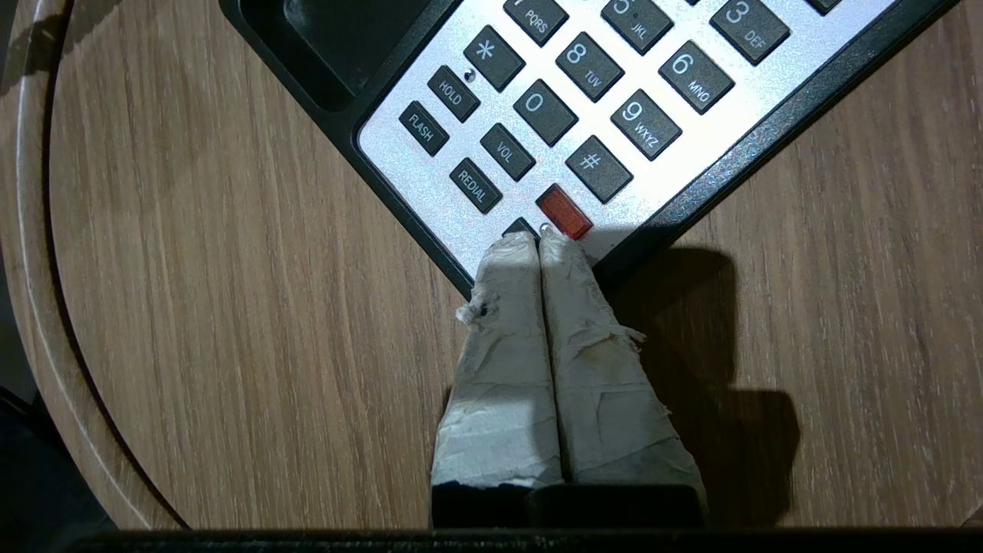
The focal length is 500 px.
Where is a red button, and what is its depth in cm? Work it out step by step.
Position in the image: (561, 210)
Endpoints: (544, 192), (583, 234)
Apparent span = sqrt((583 - 544)^2 + (234 - 192)^2) = 57 px
Physical span ≈ 1.5 cm
Distance = focal length * physical span / apparent span = 500 * 1.5 / 57 = 13.2 cm
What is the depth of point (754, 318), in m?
0.151
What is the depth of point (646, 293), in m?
0.157
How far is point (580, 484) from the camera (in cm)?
6.6
